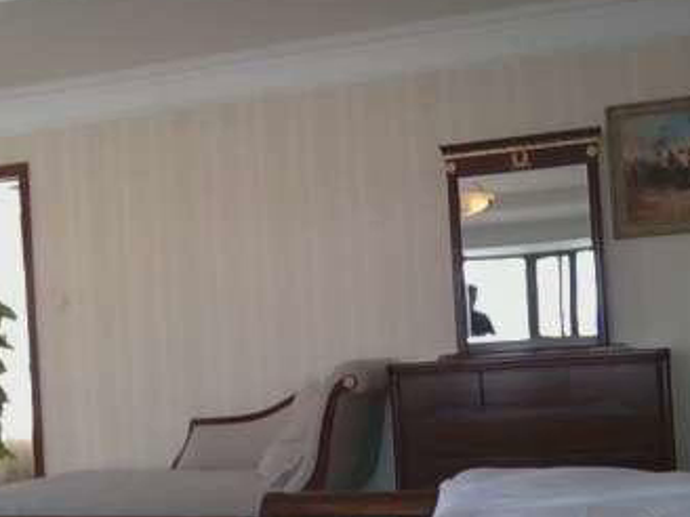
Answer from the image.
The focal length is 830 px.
depth order pixel x=34, y=301 vs pixel x=308, y=482 - farther	pixel x=34, y=301
far object pixel x=400, y=406 vs pixel x=97, y=467	pixel x=97, y=467
Euclidean distance pixel x=400, y=406 to pixel x=97, y=467 (m)	1.86
Distance (pixel x=242, y=171, pixel x=34, y=301) (m)	1.38
depth to pixel x=247, y=106 (m)	4.32
pixel x=242, y=171 depth estimate (m)	4.30
pixel x=38, y=265 to pixel x=308, y=482 straight line (m)	2.17
